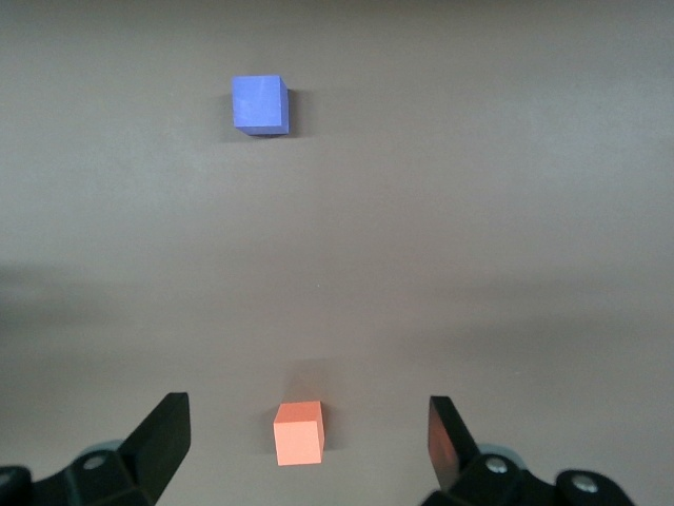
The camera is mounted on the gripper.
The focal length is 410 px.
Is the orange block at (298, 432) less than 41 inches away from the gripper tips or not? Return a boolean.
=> true
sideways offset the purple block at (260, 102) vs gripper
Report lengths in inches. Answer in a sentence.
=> Taken left-right from the claw, the purple block at (260, 102) is located 3.2 inches to the left.
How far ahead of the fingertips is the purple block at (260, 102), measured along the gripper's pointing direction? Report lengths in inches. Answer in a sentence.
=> The forward distance from the fingertips along the tool axis to the purple block at (260, 102) is 14.0 inches.
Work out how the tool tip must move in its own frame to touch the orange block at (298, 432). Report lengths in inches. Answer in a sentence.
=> The fingertips will meet the orange block at (298, 432) after a gripper-frame move of 1.6 inches to the left, 8.8 inches down and 14.3 inches forward.
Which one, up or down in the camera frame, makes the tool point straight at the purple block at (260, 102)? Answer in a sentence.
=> As shown by the wrist cam, the gripper reaches the purple block at (260, 102) in aim by moving up.
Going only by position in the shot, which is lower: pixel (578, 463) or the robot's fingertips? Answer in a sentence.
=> Pixel (578, 463) is lower in the shot.
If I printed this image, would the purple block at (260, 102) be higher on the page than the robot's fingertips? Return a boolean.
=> True.
